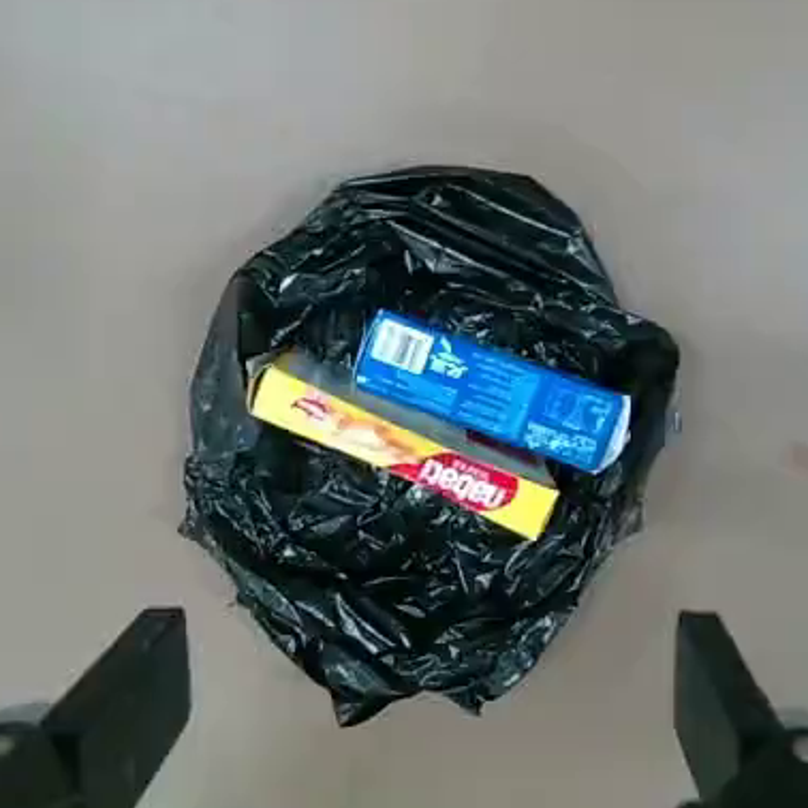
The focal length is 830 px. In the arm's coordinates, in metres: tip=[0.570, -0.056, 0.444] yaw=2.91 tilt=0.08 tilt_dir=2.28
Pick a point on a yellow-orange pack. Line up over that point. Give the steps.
Yellow-orange pack: at (298, 396)
Where the gripper would land: (437, 327)
Error right in the picture: about -0.085 m
Error up in the picture: about -0.035 m
Picture right, in the arm's axes = (cos(yaw), sin(yaw)) = (cos(2.91), sin(2.91)) = (-0.973, 0.230)
Picture up, in the arm's axes = (-sin(yaw), cos(yaw)) = (-0.230, -0.973)
Move = error right * picture right + error up * picture up = -0.085 * (-0.973, 0.230) + (-0.035) * (-0.230, -0.973) = (0.091, 0.015) m
New position = tip + move = (0.570, -0.056) + (0.091, 0.015) = (0.661, -0.041) m
Distance to move = sqrt(0.091^2 + 0.015^2) = 0.092 m
Lined up to begin with (within 0.02 m)? 0.092 >= 0.02, so no
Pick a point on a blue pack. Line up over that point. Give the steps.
Blue pack: at (550, 413)
Where the gripper would land: (437, 327)
Error right in the picture: about 0.074 m
Error up in the picture: about -0.058 m
Picture right, in the arm's axes = (cos(yaw), sin(yaw)) = (cos(2.91), sin(2.91)) = (-0.973, 0.230)
Picture up, in the arm's axes = (-sin(yaw), cos(yaw)) = (-0.230, -0.973)
Move = error right * picture right + error up * picture up = 0.074 * (-0.973, 0.230) + (-0.058) * (-0.230, -0.973) = (-0.059, 0.073) m
New position = tip + move = (0.570, -0.056) + (-0.059, 0.073) = (0.511, 0.017) m
Distance to move = sqrt((-0.059)^2 + 0.073^2) = 0.094 m
Lined up to begin with (within 0.02 m)? 0.094 >= 0.02, so no
